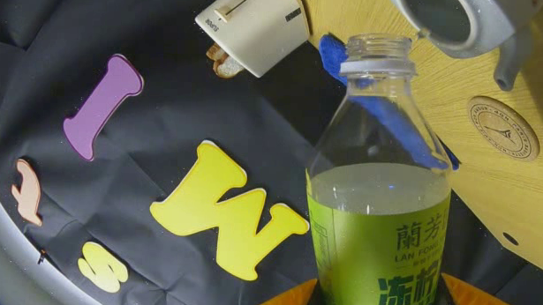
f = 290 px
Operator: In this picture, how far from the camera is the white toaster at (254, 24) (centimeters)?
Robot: 36.5 centimeters, roughly.
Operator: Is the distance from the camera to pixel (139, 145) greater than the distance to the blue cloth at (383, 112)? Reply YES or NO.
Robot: YES
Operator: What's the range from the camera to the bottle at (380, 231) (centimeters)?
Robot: It's 8.3 centimeters away.
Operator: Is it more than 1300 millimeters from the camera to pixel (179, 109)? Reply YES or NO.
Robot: NO
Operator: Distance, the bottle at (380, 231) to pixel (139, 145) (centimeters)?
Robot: Roughly 68.4 centimeters.
